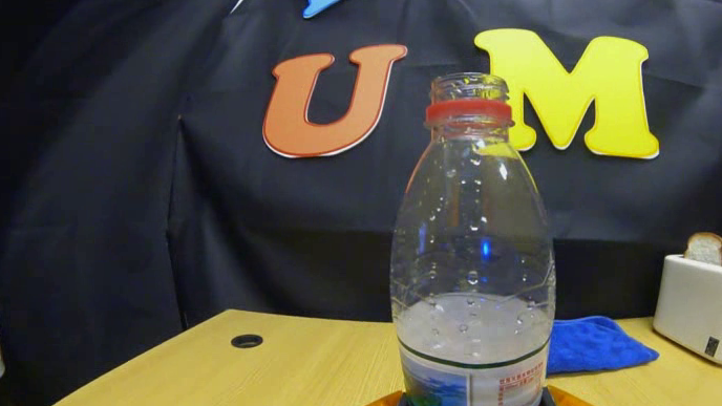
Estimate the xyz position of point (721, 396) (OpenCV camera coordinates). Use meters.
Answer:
(0.373, 0.231, 0.138)

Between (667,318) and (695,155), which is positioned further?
(695,155)

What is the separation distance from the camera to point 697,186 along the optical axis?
425 millimetres

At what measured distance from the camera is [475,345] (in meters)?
0.086

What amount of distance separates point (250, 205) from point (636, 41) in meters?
0.919

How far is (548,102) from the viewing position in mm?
528

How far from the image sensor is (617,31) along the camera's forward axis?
19.70 inches

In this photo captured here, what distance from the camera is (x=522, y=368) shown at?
0.274 ft

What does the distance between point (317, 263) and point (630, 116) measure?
0.688m

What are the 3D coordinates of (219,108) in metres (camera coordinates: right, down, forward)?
(-0.358, -0.263, 0.737)

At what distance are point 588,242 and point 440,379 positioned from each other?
53.8 cm

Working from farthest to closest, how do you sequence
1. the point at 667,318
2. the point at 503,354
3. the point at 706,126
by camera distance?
the point at 706,126 > the point at 667,318 > the point at 503,354

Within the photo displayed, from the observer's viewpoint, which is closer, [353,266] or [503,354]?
[503,354]

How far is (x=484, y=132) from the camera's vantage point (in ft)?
0.336

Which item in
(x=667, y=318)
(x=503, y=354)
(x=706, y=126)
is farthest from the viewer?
(x=706, y=126)

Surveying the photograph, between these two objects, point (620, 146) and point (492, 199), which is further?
point (620, 146)

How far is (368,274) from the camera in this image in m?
0.591

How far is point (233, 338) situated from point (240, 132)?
1.528 feet

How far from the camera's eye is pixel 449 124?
0.106 meters

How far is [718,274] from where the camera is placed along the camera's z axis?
233 millimetres

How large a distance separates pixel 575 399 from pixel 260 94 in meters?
0.789

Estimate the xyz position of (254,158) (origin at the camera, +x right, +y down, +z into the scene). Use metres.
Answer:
(-0.228, -0.109, 0.680)

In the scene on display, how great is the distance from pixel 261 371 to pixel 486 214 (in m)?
0.400
